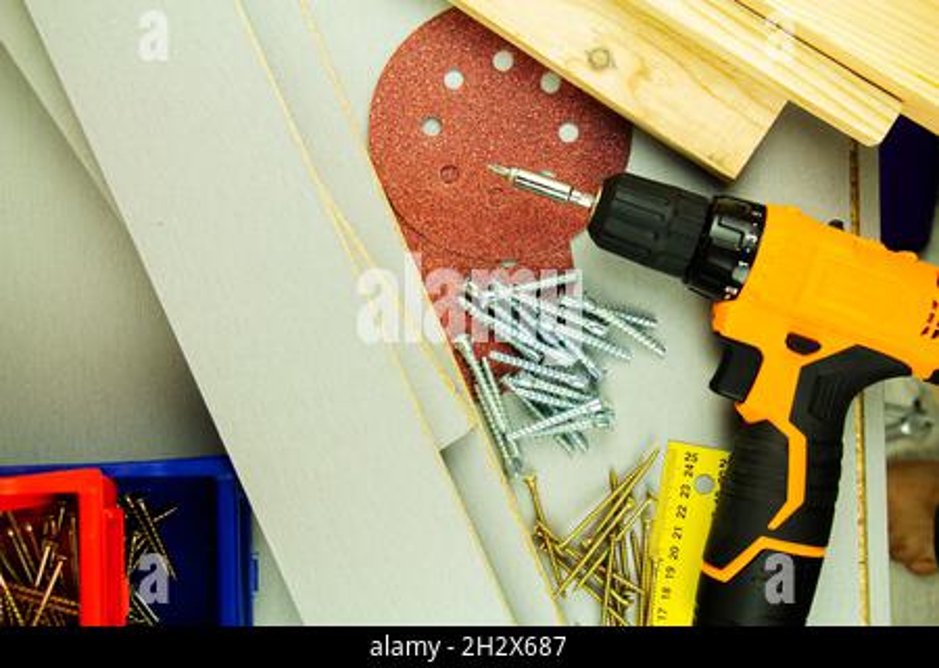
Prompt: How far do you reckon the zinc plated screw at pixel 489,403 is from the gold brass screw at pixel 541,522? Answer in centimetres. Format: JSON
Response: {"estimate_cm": 6.1}

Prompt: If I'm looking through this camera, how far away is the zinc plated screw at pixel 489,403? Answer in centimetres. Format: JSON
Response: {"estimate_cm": 75.8}

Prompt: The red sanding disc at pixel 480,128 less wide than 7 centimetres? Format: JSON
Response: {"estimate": false}

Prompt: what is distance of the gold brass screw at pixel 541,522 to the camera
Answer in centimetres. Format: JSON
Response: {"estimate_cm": 75.9}

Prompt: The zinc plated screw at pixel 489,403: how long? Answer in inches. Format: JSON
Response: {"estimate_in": 2.7}

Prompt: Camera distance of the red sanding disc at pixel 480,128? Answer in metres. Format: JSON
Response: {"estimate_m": 0.763}

